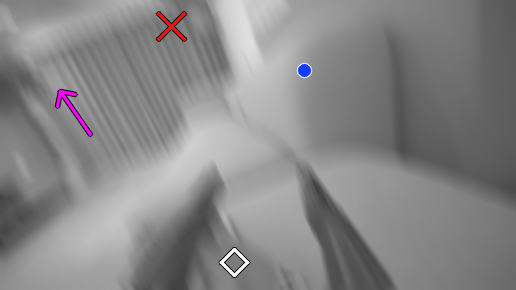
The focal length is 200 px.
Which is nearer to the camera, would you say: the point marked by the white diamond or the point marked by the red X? the point marked by the white diamond
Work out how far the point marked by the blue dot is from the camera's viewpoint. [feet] 1.6 feet
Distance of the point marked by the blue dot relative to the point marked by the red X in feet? 11.1 feet
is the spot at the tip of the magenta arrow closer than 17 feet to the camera yes
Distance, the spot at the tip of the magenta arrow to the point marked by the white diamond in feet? 13.5 feet
